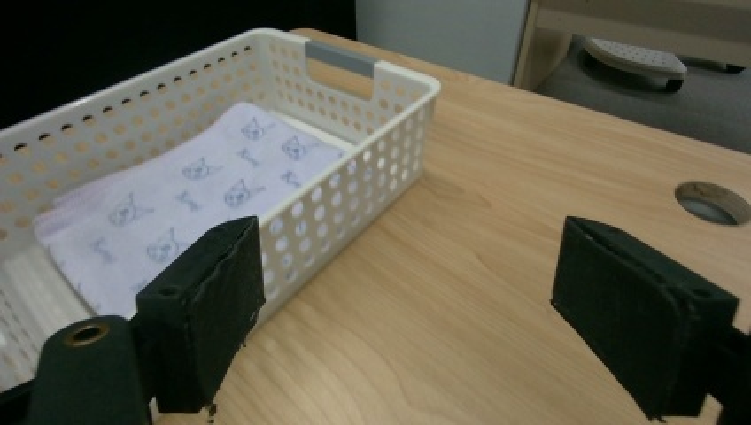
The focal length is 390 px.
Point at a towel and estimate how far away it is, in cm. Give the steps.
Position in the image: (121, 225)
Opposite edges: (67, 277), (276, 119)
Span in the image = √((276 - 67)² + (277 - 119)²) = 262 px
Real span ≈ 18.8 cm
Distance from the camera = focal length × real span / span in the image = 390 × 18.8 / 262 = 28.0 cm
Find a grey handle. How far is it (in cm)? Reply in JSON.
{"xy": [355, 62], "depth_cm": 31.3}
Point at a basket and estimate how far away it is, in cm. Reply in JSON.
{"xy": [100, 135], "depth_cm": 29.6}
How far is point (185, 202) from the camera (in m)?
0.281
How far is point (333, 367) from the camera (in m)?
0.216
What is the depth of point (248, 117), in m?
0.340
